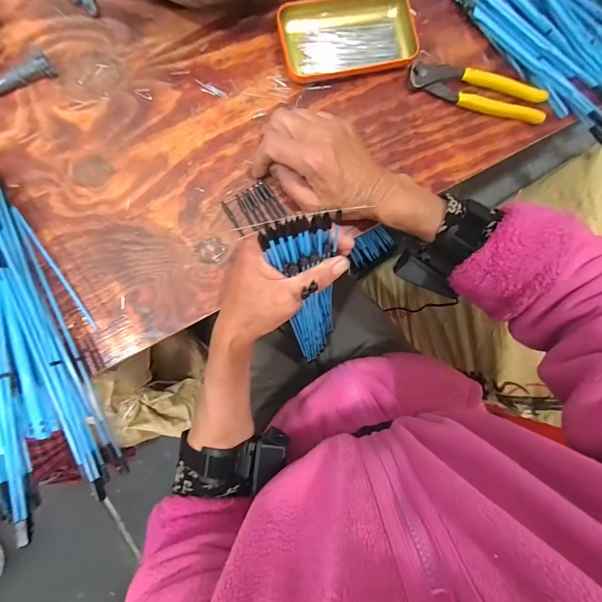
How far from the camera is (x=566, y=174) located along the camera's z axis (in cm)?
47.8

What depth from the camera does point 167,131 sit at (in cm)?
33.2

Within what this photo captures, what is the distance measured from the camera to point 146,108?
330 mm

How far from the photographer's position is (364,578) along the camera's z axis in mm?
178

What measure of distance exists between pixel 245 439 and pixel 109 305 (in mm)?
192

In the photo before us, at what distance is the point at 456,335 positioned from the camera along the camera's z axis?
0.665m

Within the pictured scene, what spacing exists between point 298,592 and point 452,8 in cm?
58.4

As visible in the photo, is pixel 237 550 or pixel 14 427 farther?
pixel 14 427

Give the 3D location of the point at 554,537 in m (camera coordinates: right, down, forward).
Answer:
(0.130, 0.121, 0.164)

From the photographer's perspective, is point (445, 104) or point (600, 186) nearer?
point (445, 104)

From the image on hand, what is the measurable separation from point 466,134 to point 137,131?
364 mm

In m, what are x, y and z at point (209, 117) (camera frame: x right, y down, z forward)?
(-0.097, -0.194, 0.339)

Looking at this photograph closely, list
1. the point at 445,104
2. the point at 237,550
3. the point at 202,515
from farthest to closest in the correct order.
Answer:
the point at 445,104, the point at 202,515, the point at 237,550

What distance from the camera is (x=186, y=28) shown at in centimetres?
33.9

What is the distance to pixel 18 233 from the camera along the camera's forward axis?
297mm

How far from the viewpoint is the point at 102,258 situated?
1.045 feet

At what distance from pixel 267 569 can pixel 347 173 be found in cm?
32.0

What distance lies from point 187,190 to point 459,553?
0.359m

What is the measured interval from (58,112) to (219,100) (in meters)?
0.160

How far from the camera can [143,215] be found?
324 millimetres

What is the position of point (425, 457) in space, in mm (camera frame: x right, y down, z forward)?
(93, 117, 240)

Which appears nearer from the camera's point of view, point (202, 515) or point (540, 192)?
point (202, 515)

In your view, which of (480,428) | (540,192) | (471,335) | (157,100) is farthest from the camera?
(471,335)
